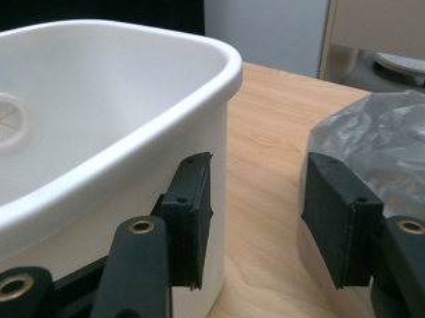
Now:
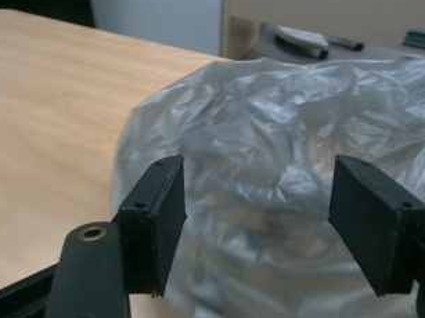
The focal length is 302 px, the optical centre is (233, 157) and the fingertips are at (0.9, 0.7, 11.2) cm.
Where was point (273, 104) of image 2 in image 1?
out of view
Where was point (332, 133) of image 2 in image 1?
out of view
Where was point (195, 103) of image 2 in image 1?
[358, 128]
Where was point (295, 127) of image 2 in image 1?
out of view
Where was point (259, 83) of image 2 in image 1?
[414, 114]
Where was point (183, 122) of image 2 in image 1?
[349, 144]
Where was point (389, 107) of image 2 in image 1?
out of view
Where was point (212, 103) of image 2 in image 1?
[369, 129]
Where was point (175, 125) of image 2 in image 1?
[342, 146]
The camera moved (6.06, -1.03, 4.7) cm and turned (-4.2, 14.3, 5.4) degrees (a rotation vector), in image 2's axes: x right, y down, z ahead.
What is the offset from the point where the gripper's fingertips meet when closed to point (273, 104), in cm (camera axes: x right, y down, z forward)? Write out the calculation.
Match in image 1: out of view, so can't triangulate
Depth ≈ 19.1 cm
Right of the camera = (x − centre x) × depth / focal length = (273 − 233) × 19.1 / 302 = 2.5 cm
Down from the camera = (y − centre y) × depth / focal length = (104 − 157) × 19.1 / 302 = -3.4 cm
From the fingertips = (right, down, depth) − fingertips = (2.5, -3.4, 19.1) − (0.9, 0.7, 11.2) = (1.6, -4.1, 7.9) cm
Between the fingers? no
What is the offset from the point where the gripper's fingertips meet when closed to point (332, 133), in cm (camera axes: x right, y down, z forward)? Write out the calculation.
Match in image 1: out of view, so can't triangulate
Depth ≈ 20.4 cm
Right of the camera = (x − centre x) × depth / focal length = (332 − 233) × 20.4 / 302 = 6.7 cm
Down from the camera = (y − centre y) × depth / focal length = (133 − 157) × 20.4 / 302 = -1.6 cm
From the fingertips = (right, down, depth) − fingertips = (6.7, -1.6, 20.4) − (0.9, 0.7, 11.2) = (5.8, -2.3, 9.2) cm
Between the fingers? no
